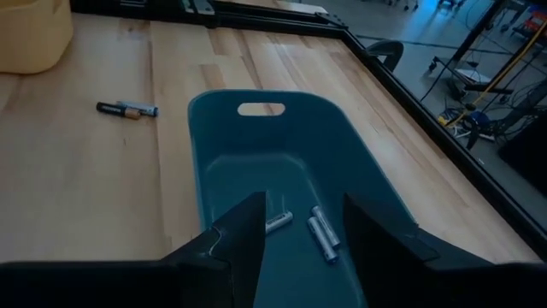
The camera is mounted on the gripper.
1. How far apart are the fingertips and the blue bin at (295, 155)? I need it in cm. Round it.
20
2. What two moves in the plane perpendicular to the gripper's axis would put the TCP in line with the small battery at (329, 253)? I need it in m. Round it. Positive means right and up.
0.03, -0.11
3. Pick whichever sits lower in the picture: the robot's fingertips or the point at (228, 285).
the point at (228, 285)
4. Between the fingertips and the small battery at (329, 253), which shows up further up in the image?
the fingertips
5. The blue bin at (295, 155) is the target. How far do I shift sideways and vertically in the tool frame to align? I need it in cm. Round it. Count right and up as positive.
1, -5
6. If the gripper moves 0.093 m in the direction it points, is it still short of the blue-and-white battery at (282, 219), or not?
yes
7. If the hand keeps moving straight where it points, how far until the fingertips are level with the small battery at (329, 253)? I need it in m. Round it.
0.10
